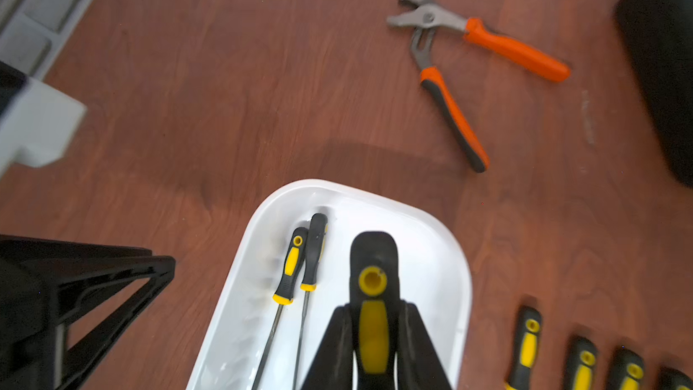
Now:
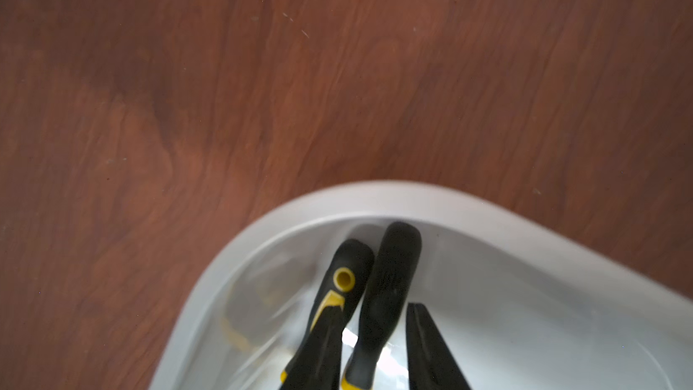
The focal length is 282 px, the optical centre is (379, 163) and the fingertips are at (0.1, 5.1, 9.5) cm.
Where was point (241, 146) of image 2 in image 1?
[247, 200]
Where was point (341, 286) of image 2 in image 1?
[297, 244]
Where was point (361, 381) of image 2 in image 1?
[309, 281]
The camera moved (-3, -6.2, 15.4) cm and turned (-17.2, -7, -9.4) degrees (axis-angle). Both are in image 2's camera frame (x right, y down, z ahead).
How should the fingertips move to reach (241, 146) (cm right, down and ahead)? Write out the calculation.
Match in image 1: (247, 200)
Lens distortion: small, but non-square pixels can throw off triangulation
Estimated depth ≈ 12.4 cm
Right of the camera = (x − centre x) × depth / focal length = (241 − 379) × 12.4 / 282 = -6.1 cm
Down from the camera = (y − centre y) × depth / focal length = (146 − 163) × 12.4 / 282 = -0.7 cm
From the fingertips = (right, down, depth) − fingertips = (-6.1, -0.7, 12.4) − (0.1, 5.1, 9.5) = (-6.2, -5.8, 2.9) cm
Between the fingers? no
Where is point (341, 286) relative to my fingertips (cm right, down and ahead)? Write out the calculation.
Match in image 1: (297, 244)
Lens distortion: small
With the camera's turn undone = (297, 244) rotated by (17.2, 7, 9.4) degrees = (331, 146)
Shift in y = 146 − 286 = -140 px
Pixels from centre = 146 − 163 = -17 px
Depth = (focal length × move down − pixels from centre × move ahead) / shift = (282 × (-6.2) − (-17) × 15.4) / (-140) = (-1748.4 − (-261.8)) / (-140) = -1486.6 / (-140) = 10.6 cm
Right of the camera ≈ -1.4 cm
Down from the camera ≈ 4.3 cm
From the fingertips = (right, down, depth) − fingertips = (-1.4, 4.3, 10.6) − (0.1, 5.1, 9.5) = (-1.5, -0.8, 1.1) cm
Between the fingers? maybe
